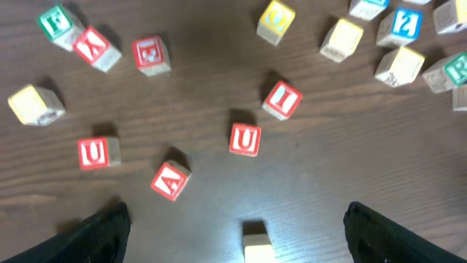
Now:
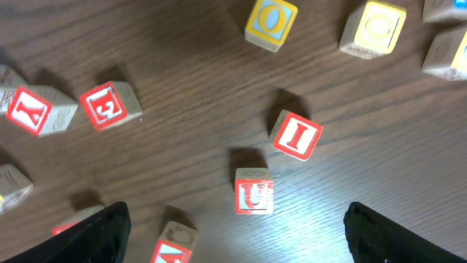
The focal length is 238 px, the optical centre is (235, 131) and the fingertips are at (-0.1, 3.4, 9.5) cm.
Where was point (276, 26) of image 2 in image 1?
[279, 22]
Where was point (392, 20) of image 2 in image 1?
[354, 34]
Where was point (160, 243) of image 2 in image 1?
[162, 167]
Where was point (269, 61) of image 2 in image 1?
[270, 50]
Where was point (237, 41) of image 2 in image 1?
[250, 33]
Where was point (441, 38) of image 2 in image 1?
[386, 56]
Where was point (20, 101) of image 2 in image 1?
[86, 36]
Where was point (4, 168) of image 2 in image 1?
[48, 90]
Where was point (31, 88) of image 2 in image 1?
[96, 30]
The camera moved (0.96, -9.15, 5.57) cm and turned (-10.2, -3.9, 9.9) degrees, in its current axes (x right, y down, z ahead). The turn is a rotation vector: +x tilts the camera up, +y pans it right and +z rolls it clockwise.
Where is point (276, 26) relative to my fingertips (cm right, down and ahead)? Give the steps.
Match in image 1: (279, 22)
Lens distortion: small
Corrected for the turn = (279, 22) rotated by (10.2, 3.9, -9.9) degrees = (276, -45)
Shift in y = -45 − 26 = -71 px
Pixels from centre = -45 − 131 = -176 px
Depth = (focal length × move down − pixels from centre × move ahead) / shift = (238 × (-9.15) − (-176) × 5.57) / (-71) = (-2177.7 − (-980.32)) / (-71) = -1197.38 / (-71) = 16.9 cm
Right of the camera = (x − centre x) × depth / focal length = (276 − 235) × 16.9 / 238 = 2.9 cm
Down from the camera = (y − centre y) × depth / focal length = (26 − 131) × 16.9 / 238 = -7.5 cm
Offset = (right, down, depth) − fingertips = (2.9, -7.5, 16.9) − (-0.1, 3.4, 9.5) = (3.0, -10.9, 7.4) cm
Between the fingers? no
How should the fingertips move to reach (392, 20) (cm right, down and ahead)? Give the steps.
Match in image 1: (354, 34)
Lens distortion: small
Corrected for the turn = (354, 34) rotated by (10.2, 3.9, -9.9) degrees = (364, -49)
Shift in y = -49 − 20 = -69 px
Pixels from centre = -49 − 131 = -180 px
Depth = (focal length × move down − pixels from centre × move ahead) / shift = (238 × (-9.15) − (-180) × 5.57) / (-69) = (-2177.7 − (-1002.6)) / (-69) = -1175.1 / (-69) = 17.0 cm
Right of the camera ≈ 11.3 cm
Down from the camera ≈ -8.1 cm
Offset = (right, down, depth) − fingertips = (11.3, -8.1, 17.0) − (-0.1, 3.4, 9.5) = (11.4, -11.5, 7.5) cm
Between the fingers? no
